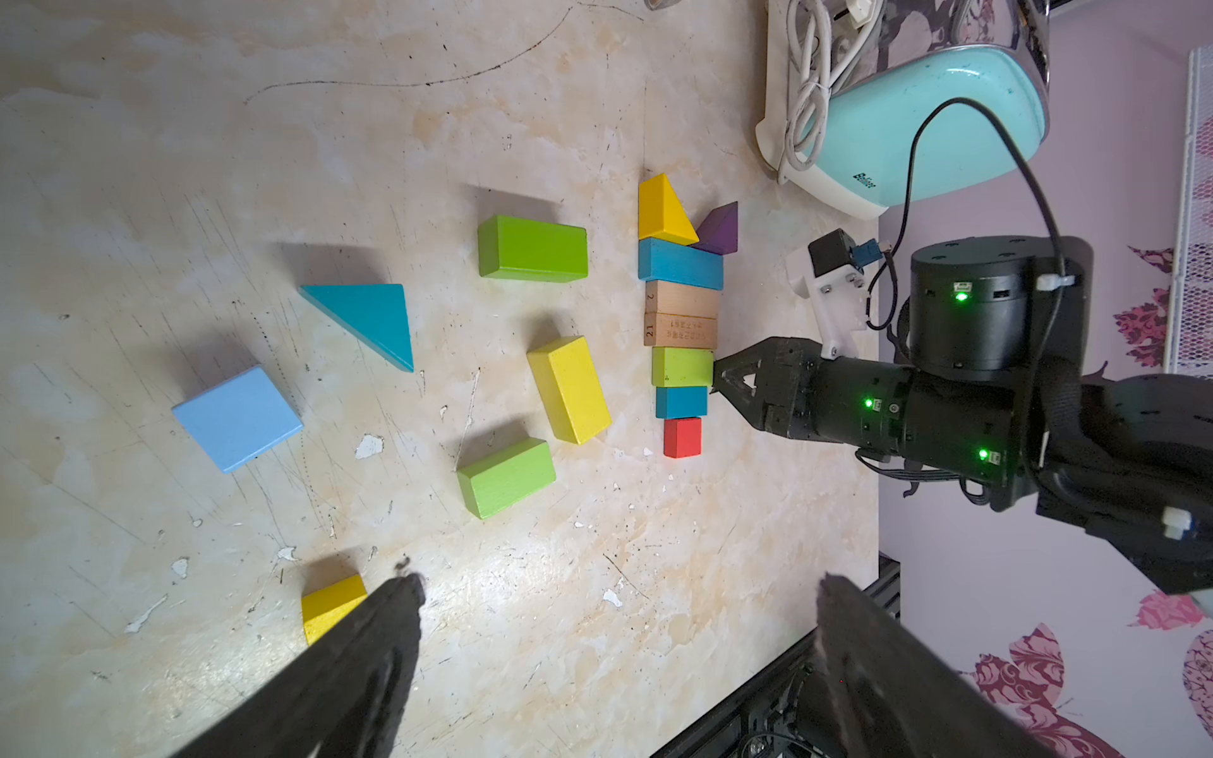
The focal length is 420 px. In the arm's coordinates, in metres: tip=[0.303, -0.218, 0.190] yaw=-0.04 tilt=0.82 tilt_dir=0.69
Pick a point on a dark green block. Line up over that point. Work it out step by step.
Dark green block: pixel (532, 251)
Spot straight below the gripper: (410, 472)
Offset right in the image ≈ 0.056 m
Offset up in the image ≈ 0.119 m
Image right, in the arm's axes = (cos(yaw), sin(yaw)) = (cos(-0.04), sin(-0.04)) = (0.999, -0.040)
Image up, in the arm's axes = (-sin(yaw), cos(yaw)) = (0.040, 0.999)
Move = offset right × image right + offset up × image up = 0.056 × (0.999, -0.040) + 0.119 × (0.040, 0.999) = (0.061, 0.117) m
Target = tip + move = (0.303, -0.218) + (0.061, 0.117) = (0.364, -0.101) m
Length of the move = √(0.061² + 0.117²) = 0.132 m
Already lined up (within 0.02 m)? 0.132 ≥ 0.02, so no
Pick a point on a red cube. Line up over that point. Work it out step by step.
Red cube: pixel (684, 430)
Spot straight below the gripper: (410, 472)
Offset right in the image ≈ 0.206 m
Offset up in the image ≈ 0.010 m
Image right, in the arm's axes = (cos(yaw), sin(yaw)) = (cos(-0.04), sin(-0.04)) = (0.999, -0.040)
Image up, in the arm's axes = (-sin(yaw), cos(yaw)) = (0.040, 0.999)
Move = offset right × image right + offset up × image up = 0.206 × (0.999, -0.040) + 0.010 × (0.040, 0.999) = (0.206, 0.002) m
Target = tip + move = (0.303, -0.218) + (0.206, 0.002) = (0.509, -0.216) m
Length of the move = √(0.206² + 0.002²) = 0.206 m
Already lined up (within 0.02 m)? 0.206 ≥ 0.02, so no
